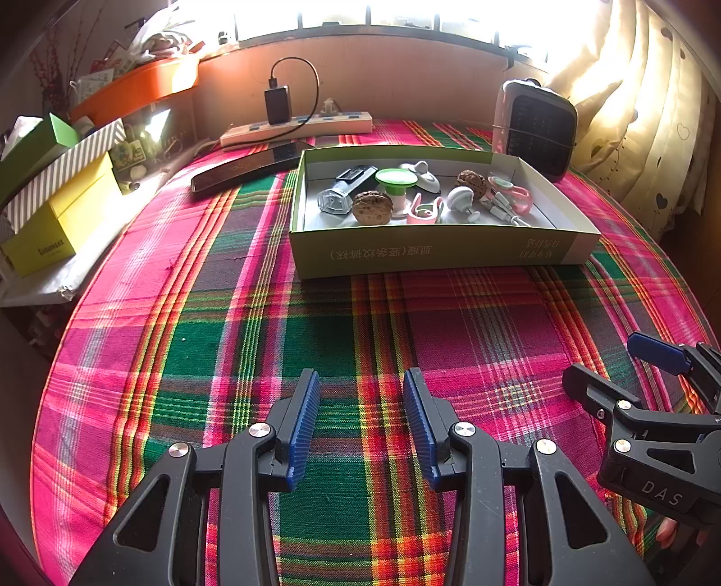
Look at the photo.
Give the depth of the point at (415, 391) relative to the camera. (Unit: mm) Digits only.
98
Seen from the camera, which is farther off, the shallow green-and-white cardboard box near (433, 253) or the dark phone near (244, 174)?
dark phone
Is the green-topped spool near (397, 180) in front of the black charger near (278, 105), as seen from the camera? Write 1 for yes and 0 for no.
1
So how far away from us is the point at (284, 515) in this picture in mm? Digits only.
88
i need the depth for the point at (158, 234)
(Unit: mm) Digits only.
218
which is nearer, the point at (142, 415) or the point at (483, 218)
point at (142, 415)
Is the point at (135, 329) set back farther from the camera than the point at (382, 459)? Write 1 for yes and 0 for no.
1
